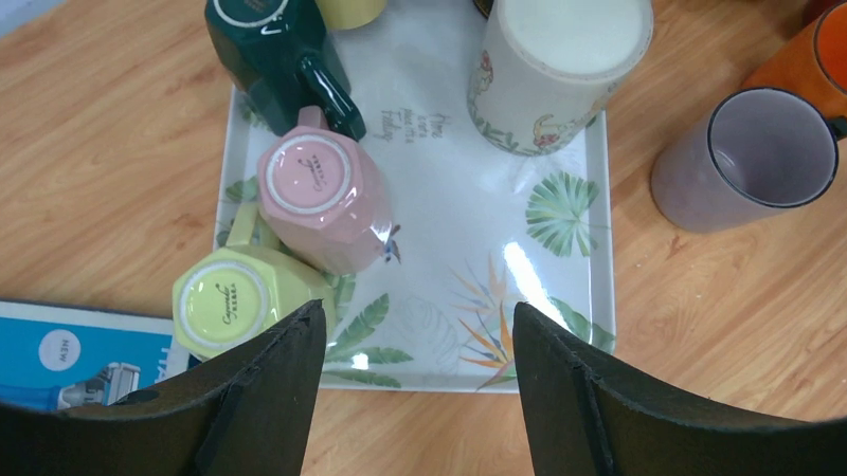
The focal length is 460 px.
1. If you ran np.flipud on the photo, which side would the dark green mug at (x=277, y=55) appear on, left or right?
left
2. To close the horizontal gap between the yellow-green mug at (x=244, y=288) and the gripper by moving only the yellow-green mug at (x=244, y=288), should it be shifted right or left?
right
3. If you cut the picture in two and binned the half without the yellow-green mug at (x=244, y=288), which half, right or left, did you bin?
right
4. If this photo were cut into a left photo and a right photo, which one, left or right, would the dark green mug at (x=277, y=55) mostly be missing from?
right
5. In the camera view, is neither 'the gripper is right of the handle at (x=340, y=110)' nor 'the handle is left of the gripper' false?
yes
